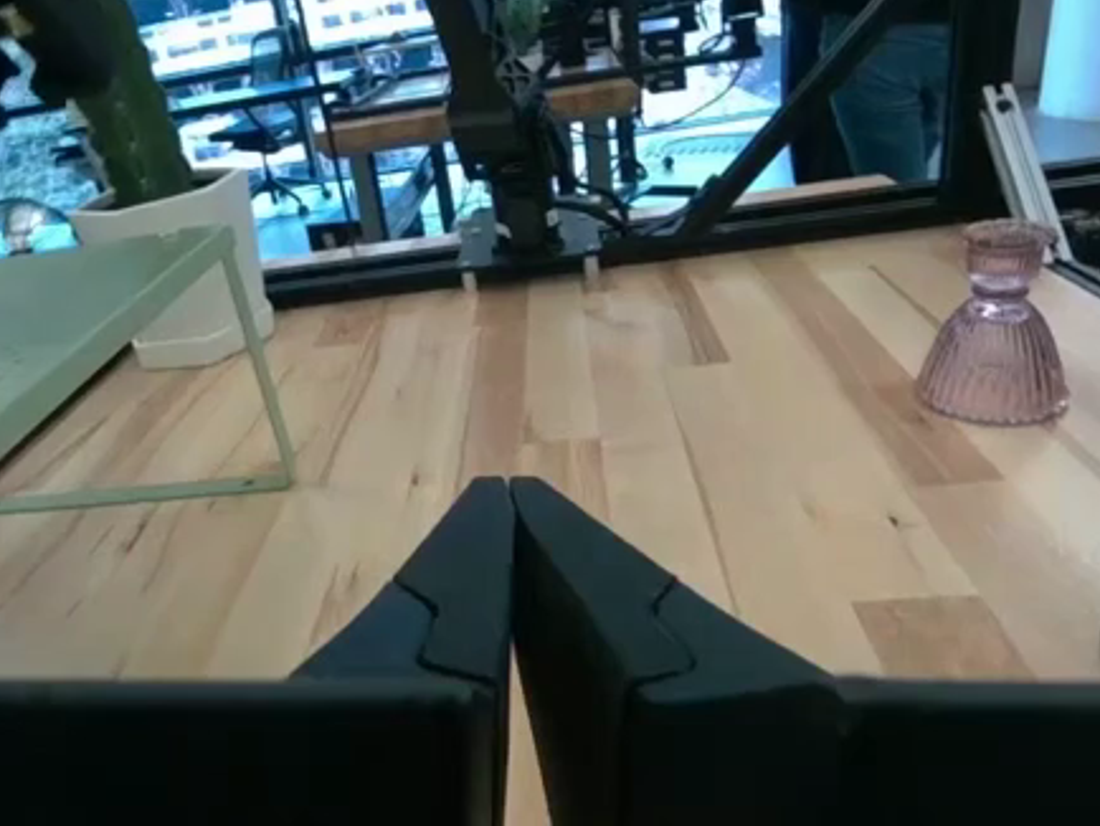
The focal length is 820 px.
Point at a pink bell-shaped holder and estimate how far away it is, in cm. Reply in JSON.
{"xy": [992, 381], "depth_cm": 41.6}
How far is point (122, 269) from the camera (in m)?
0.38
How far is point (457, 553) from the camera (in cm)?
8.0
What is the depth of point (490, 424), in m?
0.52
